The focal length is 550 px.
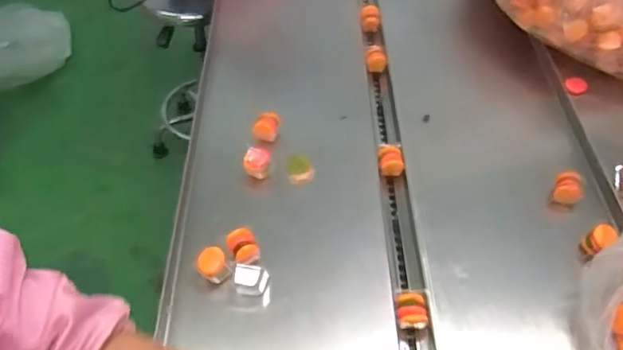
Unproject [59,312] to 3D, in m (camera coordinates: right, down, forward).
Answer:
(-0.167, 0.091, 0.364)

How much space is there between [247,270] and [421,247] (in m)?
0.19

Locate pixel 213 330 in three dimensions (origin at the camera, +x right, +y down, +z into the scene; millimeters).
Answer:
(-102, 163, 576)

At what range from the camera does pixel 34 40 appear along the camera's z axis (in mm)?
1798

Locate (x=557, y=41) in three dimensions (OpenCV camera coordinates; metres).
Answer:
(0.331, -0.180, 0.741)

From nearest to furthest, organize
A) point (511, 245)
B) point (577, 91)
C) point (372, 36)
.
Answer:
point (577, 91) → point (372, 36) → point (511, 245)

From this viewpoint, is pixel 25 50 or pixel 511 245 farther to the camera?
pixel 25 50

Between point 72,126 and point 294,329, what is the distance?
4.680ft

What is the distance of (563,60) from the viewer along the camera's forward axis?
76.1 centimetres

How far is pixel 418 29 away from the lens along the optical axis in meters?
1.17

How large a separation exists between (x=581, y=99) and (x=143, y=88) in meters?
1.52

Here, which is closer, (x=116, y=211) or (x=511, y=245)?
(x=511, y=245)

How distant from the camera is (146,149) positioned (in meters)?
1.77

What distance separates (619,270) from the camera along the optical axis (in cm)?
49.9

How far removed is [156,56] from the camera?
1959mm

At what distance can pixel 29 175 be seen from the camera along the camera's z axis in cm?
160.2

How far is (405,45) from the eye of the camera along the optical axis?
118.9 centimetres

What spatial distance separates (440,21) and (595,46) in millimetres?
463

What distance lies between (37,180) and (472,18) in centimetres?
127.8

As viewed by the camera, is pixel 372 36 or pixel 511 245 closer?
pixel 372 36

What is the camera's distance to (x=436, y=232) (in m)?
1.15

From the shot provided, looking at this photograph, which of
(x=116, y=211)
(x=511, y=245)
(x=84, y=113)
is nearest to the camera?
(x=511, y=245)

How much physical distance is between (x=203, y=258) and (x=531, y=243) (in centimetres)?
72.6
